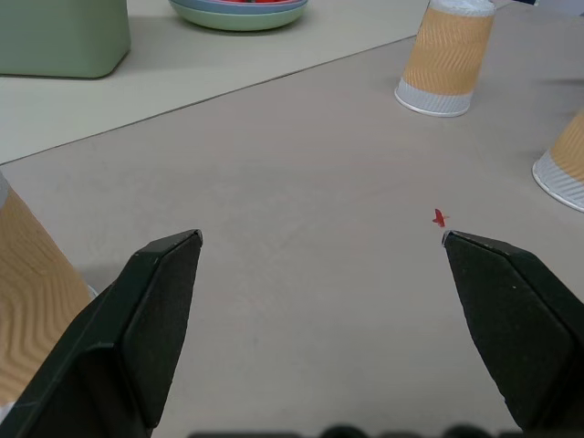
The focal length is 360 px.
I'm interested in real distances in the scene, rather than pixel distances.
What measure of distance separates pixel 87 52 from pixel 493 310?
1.210 ft

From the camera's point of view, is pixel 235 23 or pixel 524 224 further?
pixel 235 23

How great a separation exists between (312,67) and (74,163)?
0.257 metres

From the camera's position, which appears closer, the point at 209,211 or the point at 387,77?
the point at 209,211

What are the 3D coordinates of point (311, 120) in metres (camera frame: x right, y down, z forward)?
(0.017, -0.083, 0.302)

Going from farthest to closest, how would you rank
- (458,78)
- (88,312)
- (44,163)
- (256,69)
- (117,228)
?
(256,69), (458,78), (44,163), (117,228), (88,312)

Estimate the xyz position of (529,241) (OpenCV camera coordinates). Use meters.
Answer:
(0.144, 0.013, 0.215)

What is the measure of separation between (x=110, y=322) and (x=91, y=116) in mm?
280

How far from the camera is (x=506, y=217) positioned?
22.9 cm

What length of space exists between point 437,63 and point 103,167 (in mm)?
273

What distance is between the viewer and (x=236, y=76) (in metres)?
0.357

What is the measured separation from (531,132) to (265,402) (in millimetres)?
312

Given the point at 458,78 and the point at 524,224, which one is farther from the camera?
the point at 458,78

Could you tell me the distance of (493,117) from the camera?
0.324 metres

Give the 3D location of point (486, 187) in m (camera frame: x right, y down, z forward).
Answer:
(0.137, -0.023, 0.250)

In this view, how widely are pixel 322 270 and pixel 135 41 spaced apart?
375mm

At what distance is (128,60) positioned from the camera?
371mm

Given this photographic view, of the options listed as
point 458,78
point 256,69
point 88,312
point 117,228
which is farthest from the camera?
point 256,69

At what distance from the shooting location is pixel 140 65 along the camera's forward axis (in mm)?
364

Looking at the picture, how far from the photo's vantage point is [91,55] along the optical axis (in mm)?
319

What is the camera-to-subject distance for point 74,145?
0.847ft

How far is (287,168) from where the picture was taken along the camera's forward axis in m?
0.253

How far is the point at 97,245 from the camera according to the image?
0.636 feet
